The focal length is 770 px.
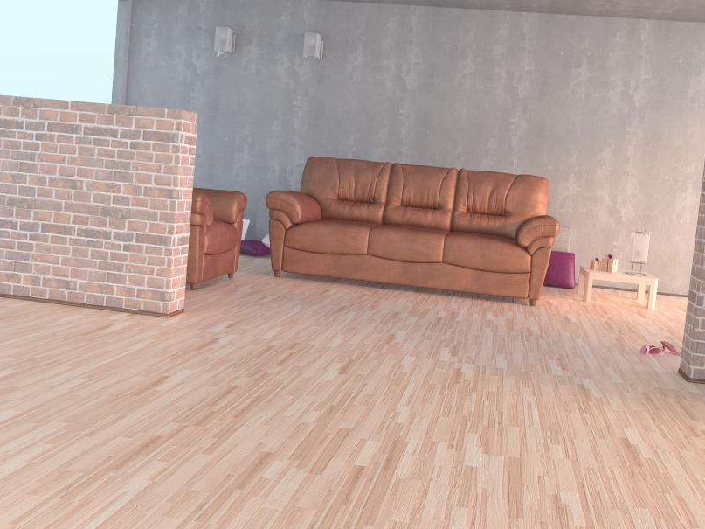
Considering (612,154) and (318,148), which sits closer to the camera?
(612,154)

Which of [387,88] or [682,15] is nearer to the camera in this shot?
[682,15]

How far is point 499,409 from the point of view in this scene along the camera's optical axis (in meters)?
2.84

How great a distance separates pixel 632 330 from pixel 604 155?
8.54ft

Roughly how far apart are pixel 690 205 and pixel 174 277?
16.2 ft

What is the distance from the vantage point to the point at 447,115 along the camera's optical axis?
23.8 feet

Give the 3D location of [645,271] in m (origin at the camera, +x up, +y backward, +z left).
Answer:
(-0.07, -7.02, -2.69)

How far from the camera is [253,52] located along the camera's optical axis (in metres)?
7.55

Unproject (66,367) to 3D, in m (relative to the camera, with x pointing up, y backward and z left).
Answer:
(-0.38, -2.93, 1.06)

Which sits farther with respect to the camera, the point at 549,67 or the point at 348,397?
the point at 549,67

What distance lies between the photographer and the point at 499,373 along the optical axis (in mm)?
3400

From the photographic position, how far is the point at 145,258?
13.2 ft

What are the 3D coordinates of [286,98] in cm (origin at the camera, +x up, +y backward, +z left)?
(162, -753, 65)

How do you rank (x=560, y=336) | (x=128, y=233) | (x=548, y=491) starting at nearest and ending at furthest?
(x=548, y=491)
(x=128, y=233)
(x=560, y=336)

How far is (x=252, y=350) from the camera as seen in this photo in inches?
136

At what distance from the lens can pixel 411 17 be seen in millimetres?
7227

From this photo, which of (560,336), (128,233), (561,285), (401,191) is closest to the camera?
(128,233)

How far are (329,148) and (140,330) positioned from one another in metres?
4.15

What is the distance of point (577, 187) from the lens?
7.07 metres

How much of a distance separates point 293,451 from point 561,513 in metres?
0.76

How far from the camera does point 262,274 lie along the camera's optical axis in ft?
19.6

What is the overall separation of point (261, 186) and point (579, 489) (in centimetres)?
590

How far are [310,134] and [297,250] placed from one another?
2032mm
